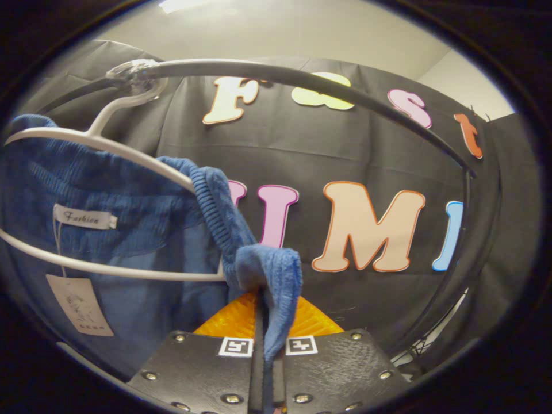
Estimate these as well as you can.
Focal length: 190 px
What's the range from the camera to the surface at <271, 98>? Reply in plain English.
Seen from the camera, the surface at <271, 98> lies at a depth of 59.6 cm.
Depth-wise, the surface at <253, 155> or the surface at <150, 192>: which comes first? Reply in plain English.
Comparing how far the surface at <253, 155> and the surface at <150, 192> are from the camera, the nearer is the surface at <150, 192>.
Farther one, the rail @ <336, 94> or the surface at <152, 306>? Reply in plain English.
Seen from the camera, of the rail @ <336, 94> and the surface at <152, 306> the further one is the rail @ <336, 94>.
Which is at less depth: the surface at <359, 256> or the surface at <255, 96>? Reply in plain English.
Of the surface at <255, 96> and the surface at <359, 256>, the one nearer the lens is the surface at <359, 256>.
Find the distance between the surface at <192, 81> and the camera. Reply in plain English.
Relative to the camera, the surface at <192, 81> sits at a depth of 68.7 cm.
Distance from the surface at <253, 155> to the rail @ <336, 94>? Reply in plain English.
Taking depth into account, the rail @ <336, 94> and the surface at <253, 155> are 48.8 cm apart.
